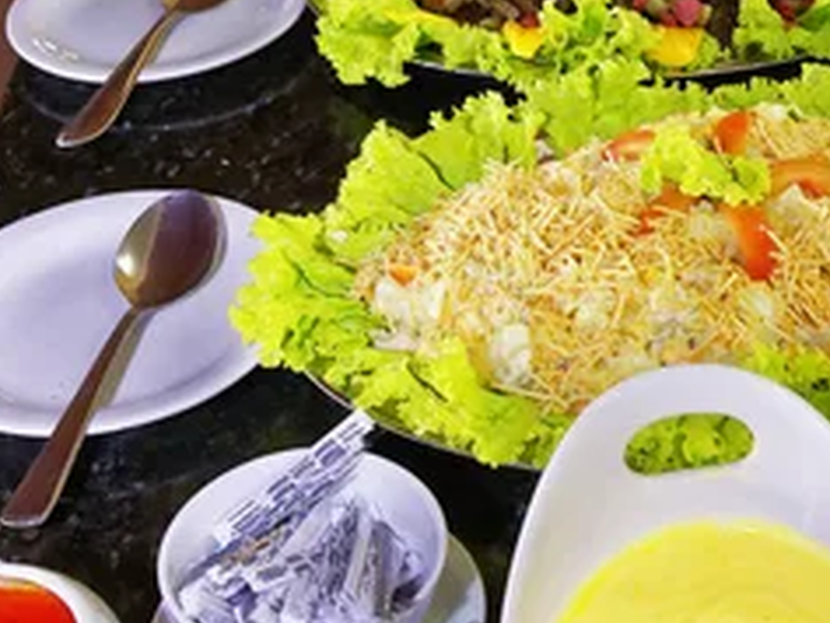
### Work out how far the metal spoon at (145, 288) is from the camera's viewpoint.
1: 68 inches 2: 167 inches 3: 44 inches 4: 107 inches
3

